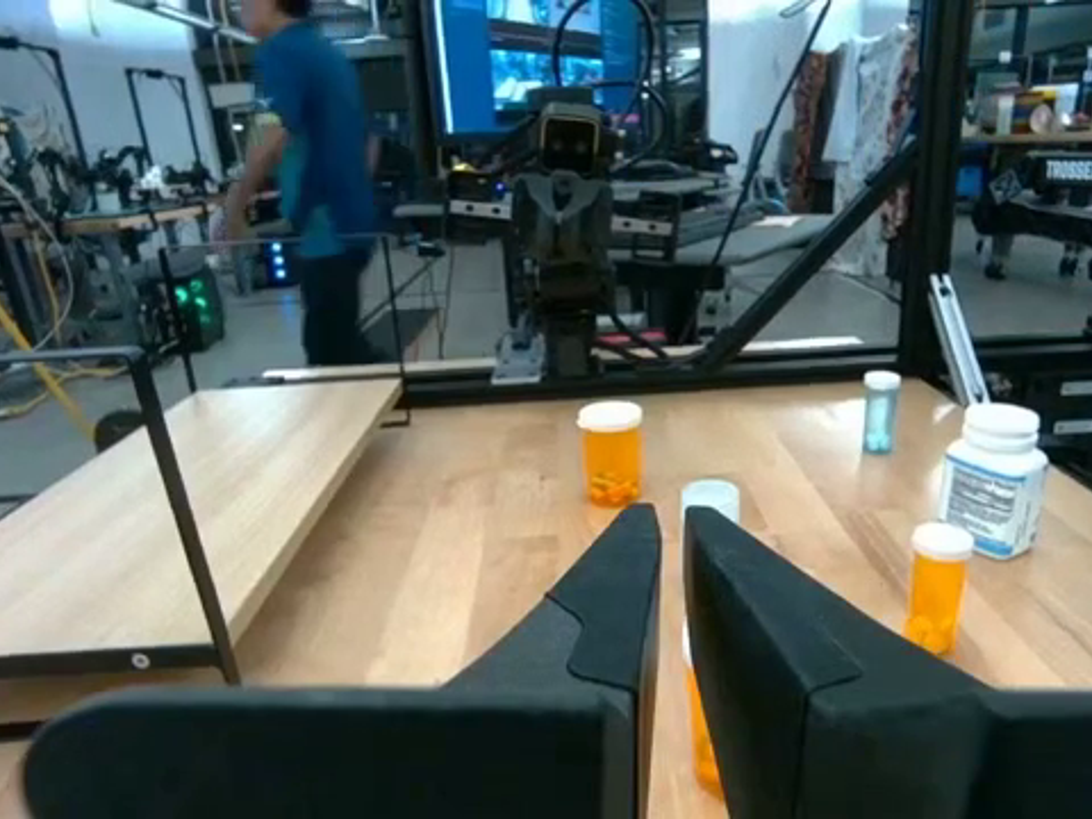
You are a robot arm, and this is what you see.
Query: Camera's view: is leftward or rightward the way to push the orange cylindrical medicine bottle at (608, 419) so it ends up touching the cap at (942, 542)?
Result: rightward
Query: If the orange cylindrical medicine bottle at (608, 419) is towed to the left on screen, is it being pulled toward the cap at (942, 542)?
Result: no
Query: To get the cap at (942, 542) sharp after focusing on the orange cylindrical medicine bottle at (608, 419), would the focus have to move closer in?
Result: yes
